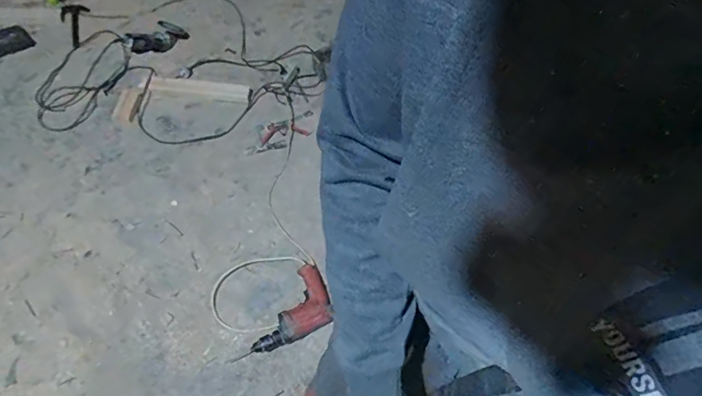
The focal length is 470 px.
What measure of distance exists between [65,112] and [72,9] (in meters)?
0.83

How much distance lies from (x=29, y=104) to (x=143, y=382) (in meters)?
1.42

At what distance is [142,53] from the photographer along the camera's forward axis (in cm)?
201.3

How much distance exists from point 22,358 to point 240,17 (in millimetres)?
1634

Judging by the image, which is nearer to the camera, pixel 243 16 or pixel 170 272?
pixel 170 272

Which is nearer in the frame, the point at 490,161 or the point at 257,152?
the point at 490,161

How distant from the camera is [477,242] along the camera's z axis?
0.30 m

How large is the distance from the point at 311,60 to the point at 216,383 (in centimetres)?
136.1

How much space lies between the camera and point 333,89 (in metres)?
0.40

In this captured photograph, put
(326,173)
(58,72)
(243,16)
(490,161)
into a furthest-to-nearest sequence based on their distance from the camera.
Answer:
(243,16) → (58,72) → (326,173) → (490,161)

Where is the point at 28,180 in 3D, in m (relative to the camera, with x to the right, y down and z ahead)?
(-1.180, -0.066, 1.708)

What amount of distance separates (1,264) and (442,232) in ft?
5.58

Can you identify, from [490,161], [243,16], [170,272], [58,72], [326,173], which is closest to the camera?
[490,161]

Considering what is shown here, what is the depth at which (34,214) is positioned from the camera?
5.292 feet

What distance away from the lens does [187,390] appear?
131.0 centimetres

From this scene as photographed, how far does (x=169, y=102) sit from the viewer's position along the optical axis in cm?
189.4

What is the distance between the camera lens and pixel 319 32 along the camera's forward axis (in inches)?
89.89

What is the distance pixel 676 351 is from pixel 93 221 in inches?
67.43

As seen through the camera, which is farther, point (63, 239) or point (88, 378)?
point (63, 239)

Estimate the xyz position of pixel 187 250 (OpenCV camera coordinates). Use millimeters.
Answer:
(-542, 174, 1552)

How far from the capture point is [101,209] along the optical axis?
5.325 feet

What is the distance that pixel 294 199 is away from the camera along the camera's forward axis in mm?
1681

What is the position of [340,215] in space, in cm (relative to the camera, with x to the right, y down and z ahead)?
(-1.0, 1.6, 42.3)
